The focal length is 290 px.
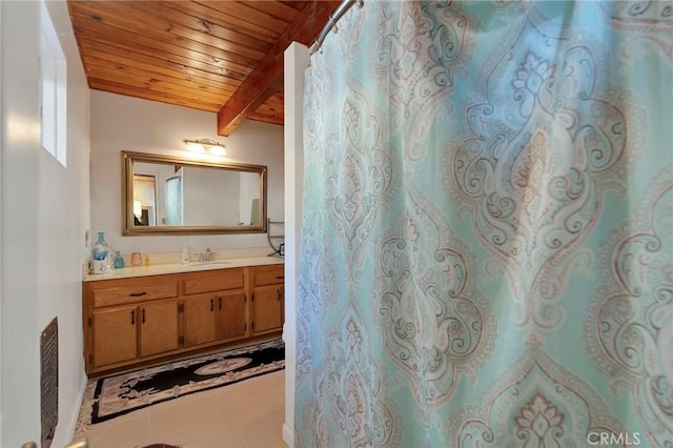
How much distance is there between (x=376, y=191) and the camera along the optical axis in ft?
3.08

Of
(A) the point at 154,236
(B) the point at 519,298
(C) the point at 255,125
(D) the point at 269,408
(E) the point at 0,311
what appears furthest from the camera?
(C) the point at 255,125

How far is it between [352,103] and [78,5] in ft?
6.08

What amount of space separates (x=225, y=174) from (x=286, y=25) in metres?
1.92

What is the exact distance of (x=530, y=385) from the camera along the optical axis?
608 mm

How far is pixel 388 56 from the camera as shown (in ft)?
3.01

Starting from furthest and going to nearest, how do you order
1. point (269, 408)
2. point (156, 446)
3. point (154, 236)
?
point (154, 236)
point (269, 408)
point (156, 446)

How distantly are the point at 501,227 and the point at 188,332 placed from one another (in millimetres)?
2794

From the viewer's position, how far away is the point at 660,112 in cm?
49

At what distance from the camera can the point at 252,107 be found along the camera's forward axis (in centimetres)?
252

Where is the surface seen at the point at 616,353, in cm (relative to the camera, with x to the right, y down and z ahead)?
(52, 24, 53)

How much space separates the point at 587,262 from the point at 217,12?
2.14 metres

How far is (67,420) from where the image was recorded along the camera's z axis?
62.2 inches

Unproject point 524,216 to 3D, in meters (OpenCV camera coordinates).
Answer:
(0.42, -0.02, 0.64)

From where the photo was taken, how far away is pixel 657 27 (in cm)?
49

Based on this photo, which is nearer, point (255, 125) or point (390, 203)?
point (390, 203)

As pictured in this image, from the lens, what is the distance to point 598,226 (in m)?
0.55

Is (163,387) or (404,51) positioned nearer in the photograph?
(404,51)

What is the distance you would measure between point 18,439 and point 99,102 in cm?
314

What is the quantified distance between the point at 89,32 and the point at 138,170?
4.20 ft

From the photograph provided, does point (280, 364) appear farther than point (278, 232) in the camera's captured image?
No

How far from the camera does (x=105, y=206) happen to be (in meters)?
2.72

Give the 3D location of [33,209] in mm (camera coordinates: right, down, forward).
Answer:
(-561, -26, 533)
